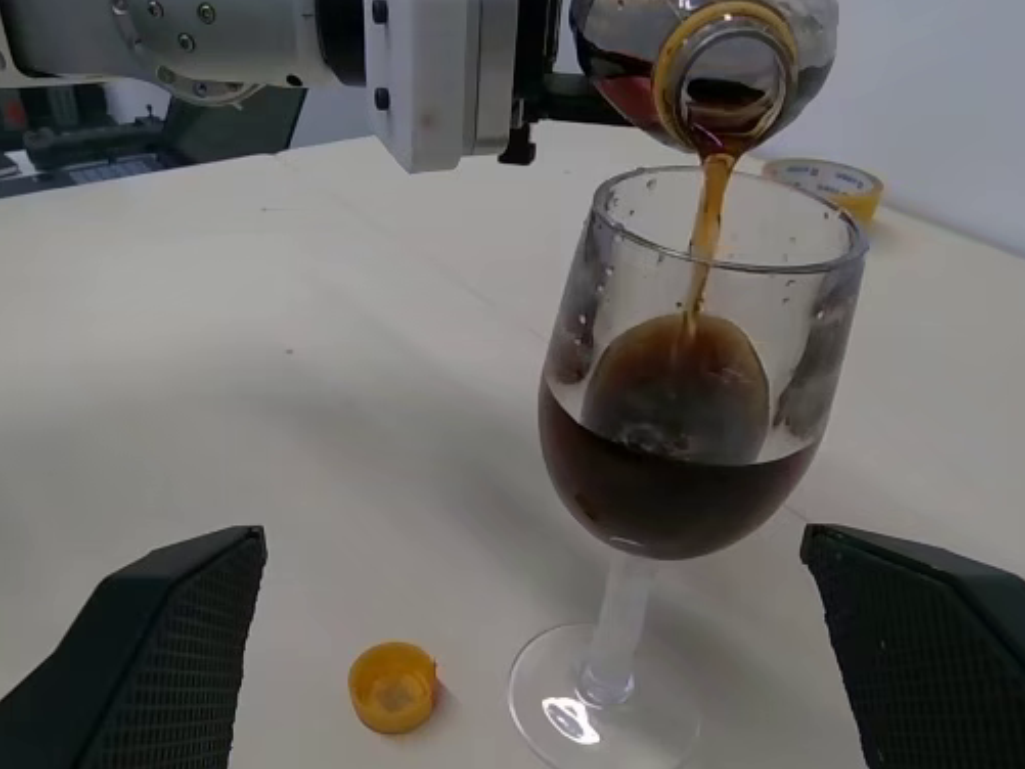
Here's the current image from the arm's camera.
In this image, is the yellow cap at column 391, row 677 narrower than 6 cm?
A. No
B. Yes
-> B
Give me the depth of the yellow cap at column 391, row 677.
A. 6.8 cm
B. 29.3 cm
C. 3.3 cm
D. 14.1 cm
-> B
